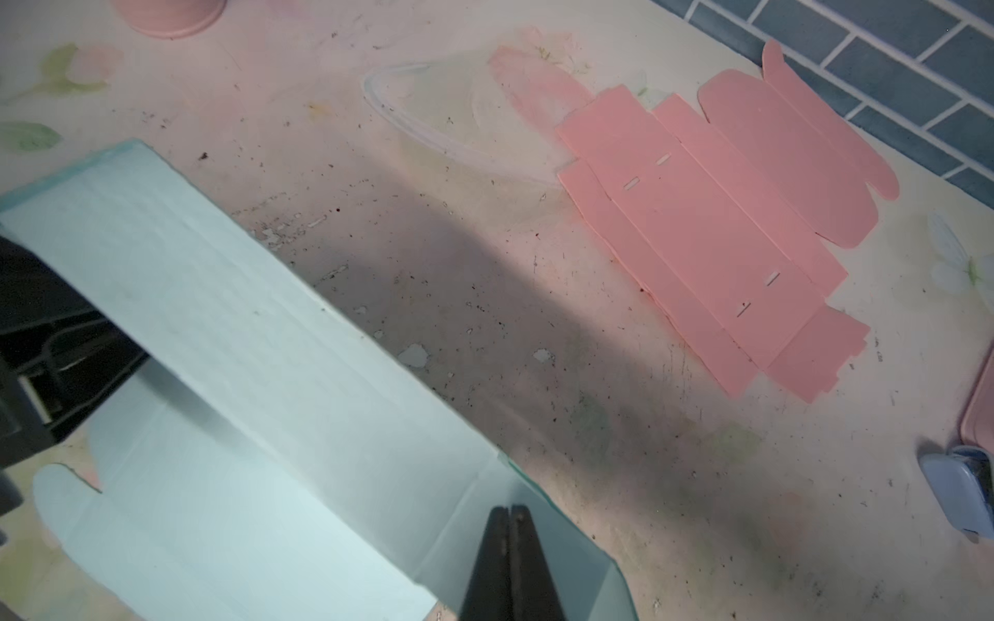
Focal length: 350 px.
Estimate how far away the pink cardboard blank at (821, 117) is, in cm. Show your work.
Actual span: about 20.0 cm
Edge pixels: (762, 52), (895, 198)
Span in pixels = sqrt((895 - 762)^2 + (198 - 52)^2) = 197 px
Depth = focal length * actual span / span in pixels = 350 * 20.0 / 197 = 35.5 cm
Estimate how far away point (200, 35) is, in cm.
32.3
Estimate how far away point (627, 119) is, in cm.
35.1
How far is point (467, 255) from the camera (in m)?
0.298
